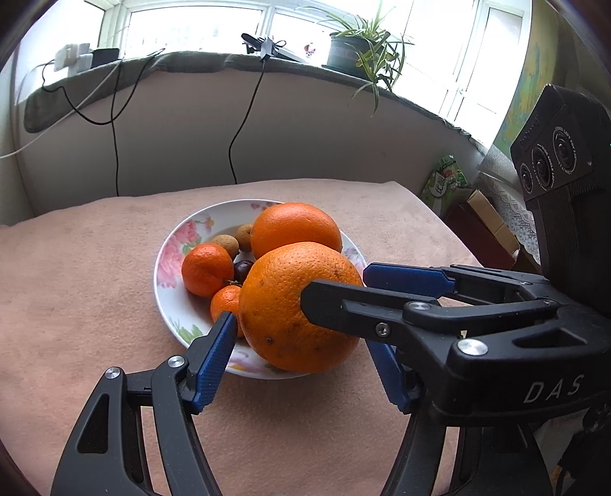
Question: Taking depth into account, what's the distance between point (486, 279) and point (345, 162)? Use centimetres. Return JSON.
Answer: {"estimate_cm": 50.8}

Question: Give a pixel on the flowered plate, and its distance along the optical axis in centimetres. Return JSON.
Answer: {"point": [170, 263], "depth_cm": 16.5}

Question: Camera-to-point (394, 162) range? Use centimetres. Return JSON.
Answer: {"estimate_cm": 61.6}

